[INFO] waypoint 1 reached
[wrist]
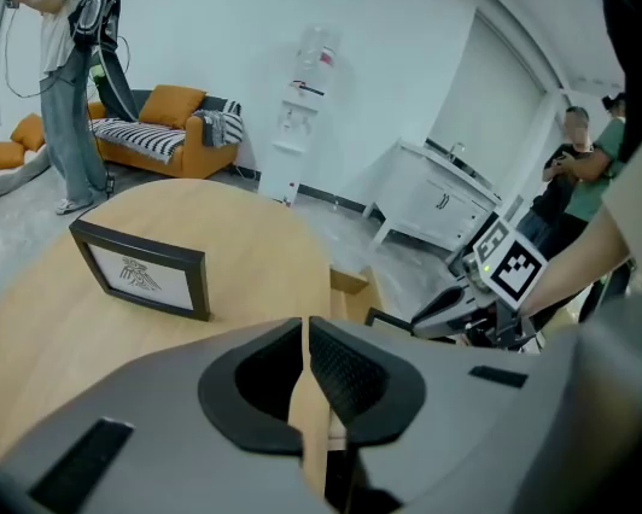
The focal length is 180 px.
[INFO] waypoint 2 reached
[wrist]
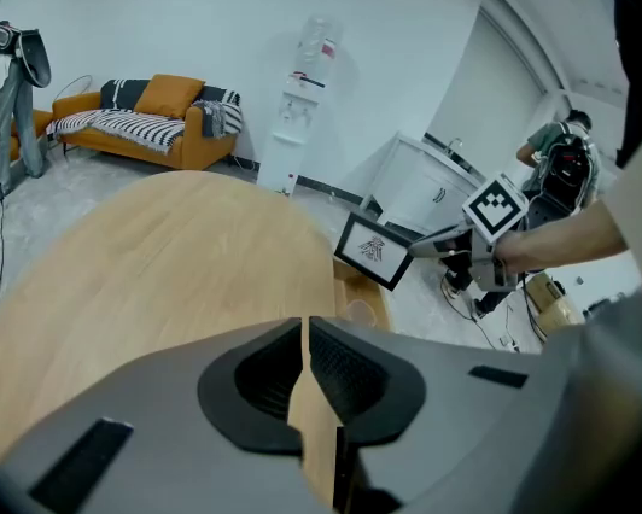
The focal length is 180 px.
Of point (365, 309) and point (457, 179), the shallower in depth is point (365, 309).
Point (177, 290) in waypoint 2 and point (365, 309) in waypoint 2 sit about 338mm from each other.
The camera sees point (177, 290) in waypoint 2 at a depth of 207mm.
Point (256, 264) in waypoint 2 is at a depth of 294mm.
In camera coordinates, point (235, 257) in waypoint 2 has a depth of 285mm.
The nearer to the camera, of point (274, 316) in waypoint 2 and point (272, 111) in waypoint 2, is point (274, 316) in waypoint 2.
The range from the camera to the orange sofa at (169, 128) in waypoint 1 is 867mm.
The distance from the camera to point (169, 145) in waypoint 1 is 727mm.
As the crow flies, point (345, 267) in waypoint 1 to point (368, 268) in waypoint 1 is 636mm.
